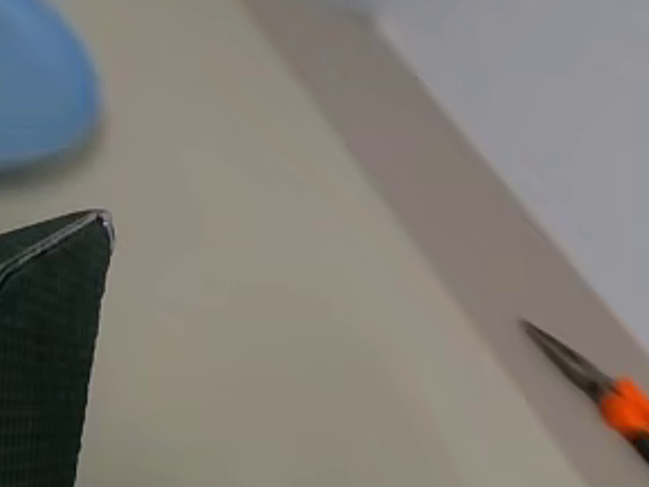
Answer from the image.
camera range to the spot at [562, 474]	474 mm
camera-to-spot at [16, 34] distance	473 mm
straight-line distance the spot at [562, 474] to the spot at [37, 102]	332 mm
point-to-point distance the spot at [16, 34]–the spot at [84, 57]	37 mm
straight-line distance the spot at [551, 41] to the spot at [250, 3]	255 mm
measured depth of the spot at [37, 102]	434 mm
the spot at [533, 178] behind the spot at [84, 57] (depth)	244 mm
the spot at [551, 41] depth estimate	718 mm
